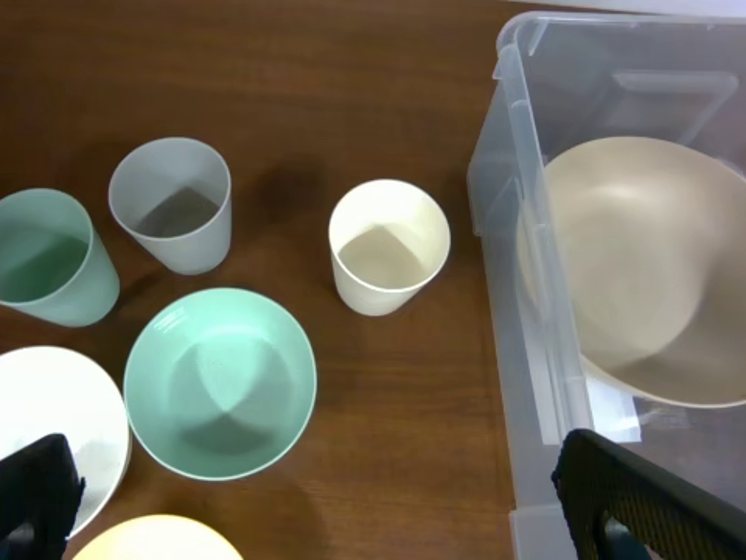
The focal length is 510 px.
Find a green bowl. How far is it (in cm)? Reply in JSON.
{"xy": [221, 381], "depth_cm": 36.0}
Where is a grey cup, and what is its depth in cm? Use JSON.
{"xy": [170, 204], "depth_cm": 38.7}
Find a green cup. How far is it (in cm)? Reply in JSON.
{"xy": [39, 257], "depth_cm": 36.2}
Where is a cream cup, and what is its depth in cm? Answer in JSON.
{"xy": [387, 245], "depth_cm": 38.6}
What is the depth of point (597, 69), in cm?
35.1
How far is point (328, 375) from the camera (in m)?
0.367
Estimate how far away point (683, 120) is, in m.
0.391
